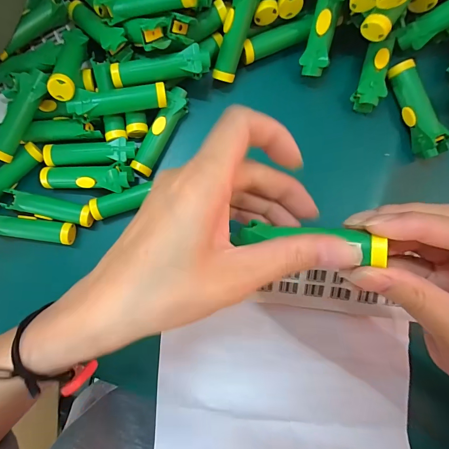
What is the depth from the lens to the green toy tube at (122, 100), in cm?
26.0
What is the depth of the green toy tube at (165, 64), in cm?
25.9
